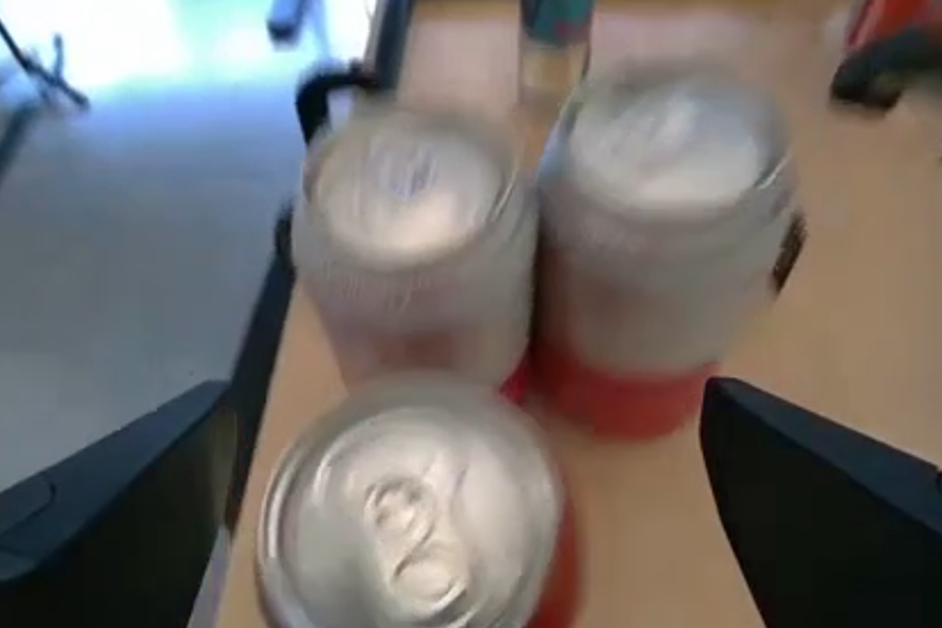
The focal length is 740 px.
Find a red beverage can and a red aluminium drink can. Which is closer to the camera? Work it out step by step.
Red beverage can: pixel (412, 230), depth ≈ 17.2 cm
Red aluminium drink can: pixel (417, 529), depth ≈ 13.2 cm
Depths: 13.2 < 17.2
Closer: red aluminium drink can
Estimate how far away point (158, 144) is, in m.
1.98
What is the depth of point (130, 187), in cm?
189.8
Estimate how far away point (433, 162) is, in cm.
18.3
